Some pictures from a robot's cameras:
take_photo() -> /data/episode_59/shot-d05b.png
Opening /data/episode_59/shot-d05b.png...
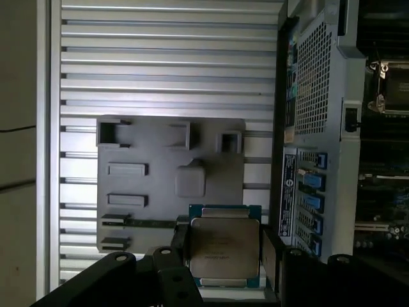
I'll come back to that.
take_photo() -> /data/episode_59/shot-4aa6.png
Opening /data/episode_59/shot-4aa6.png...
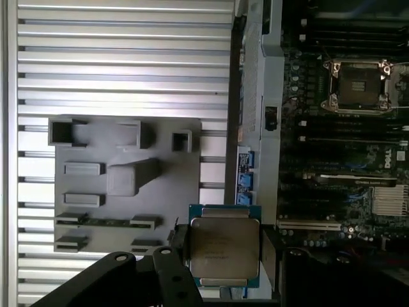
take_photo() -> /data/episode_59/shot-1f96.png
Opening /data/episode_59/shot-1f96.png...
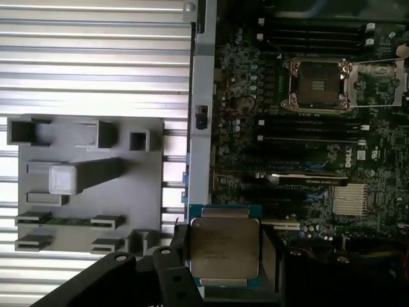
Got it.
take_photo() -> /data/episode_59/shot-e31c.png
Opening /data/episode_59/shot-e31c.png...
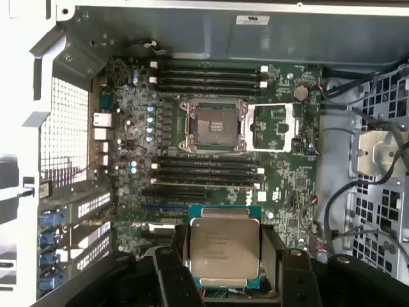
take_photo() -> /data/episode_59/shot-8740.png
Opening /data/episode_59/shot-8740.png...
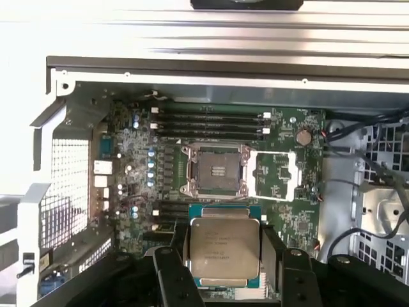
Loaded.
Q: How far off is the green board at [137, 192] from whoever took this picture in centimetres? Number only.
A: 35.1
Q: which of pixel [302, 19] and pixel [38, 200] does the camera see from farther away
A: pixel [302, 19]
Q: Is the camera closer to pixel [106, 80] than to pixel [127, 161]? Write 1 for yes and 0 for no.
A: 1
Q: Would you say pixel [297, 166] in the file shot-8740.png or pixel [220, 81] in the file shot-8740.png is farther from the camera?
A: pixel [297, 166] in the file shot-8740.png
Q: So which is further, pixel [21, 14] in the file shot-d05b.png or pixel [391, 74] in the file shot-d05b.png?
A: pixel [21, 14] in the file shot-d05b.png
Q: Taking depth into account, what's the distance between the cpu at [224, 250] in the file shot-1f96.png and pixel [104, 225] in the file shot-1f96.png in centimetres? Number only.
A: 26.2
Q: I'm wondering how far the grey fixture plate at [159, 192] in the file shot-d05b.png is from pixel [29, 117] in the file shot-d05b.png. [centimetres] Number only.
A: 116.9
